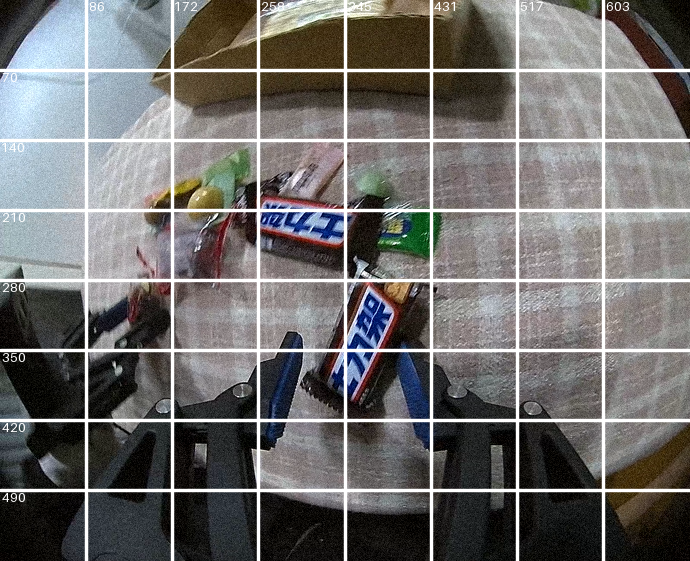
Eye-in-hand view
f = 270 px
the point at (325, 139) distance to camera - 14.8 cm
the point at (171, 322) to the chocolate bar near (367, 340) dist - 16.3 cm
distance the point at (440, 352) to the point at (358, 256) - 6.0 cm
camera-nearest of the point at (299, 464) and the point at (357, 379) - the point at (357, 379)
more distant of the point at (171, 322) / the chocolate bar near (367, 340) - the point at (171, 322)
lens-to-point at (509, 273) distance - 11.0 cm
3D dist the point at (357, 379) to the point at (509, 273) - 8.6 cm
